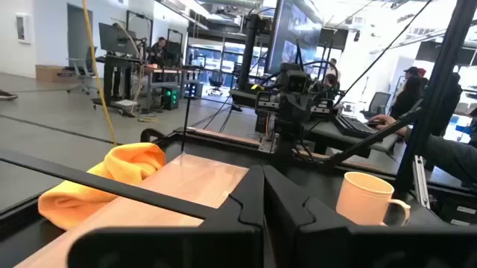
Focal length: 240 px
[request] Tell me the sideways distance I'd have to cover to line up with the orange-yellow handled mug @ x=365, y=196.
A. left: 19.4 cm
B. right: 19.4 cm
[reply] B
[request] tcp to the orange-yellow handled mug @ x=365, y=196 along the approach axis, how far
A. 24.1 cm
B. 45.4 cm
[reply] A
[request] In the end effector's frame, what's the up/down move from the current aim to the orange-yellow handled mug @ x=365, y=196?
A. up: 17.2 cm
B. down: 17.2 cm
[reply] B
